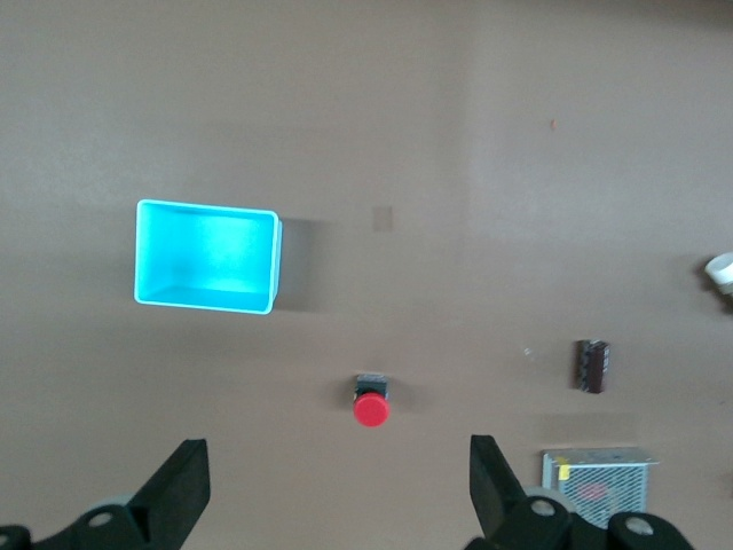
To touch the blue bin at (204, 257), the robot must shift its gripper 19.0 cm left, 5.7 cm up and 37.6 cm forward.
Relative to the end effector, the red button falls on the right.
In the pointing direction, the distance still to close between the jaws and the red button is 31.9 cm.
